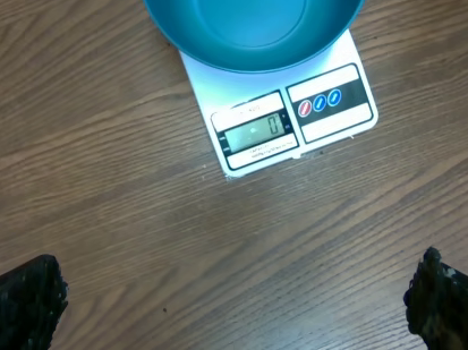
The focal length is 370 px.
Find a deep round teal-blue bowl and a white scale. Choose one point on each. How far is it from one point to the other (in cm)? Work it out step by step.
Deep round teal-blue bowl: pixel (254, 3), depth ≈ 32.9 cm
White scale: pixel (279, 113), depth ≈ 33.6 cm
Difference across the image ≈ 10.1 cm
Depth difference = 33.6 - 32.9 = 0.7 cm
Straight-line distance = sqrt(difference across the image^2 + depth difference^2) = sqrt(10.1^2 + 0.7^2) = 10.1 cm
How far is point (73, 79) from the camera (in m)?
0.361
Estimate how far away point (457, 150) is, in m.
0.351
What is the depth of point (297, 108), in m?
0.337
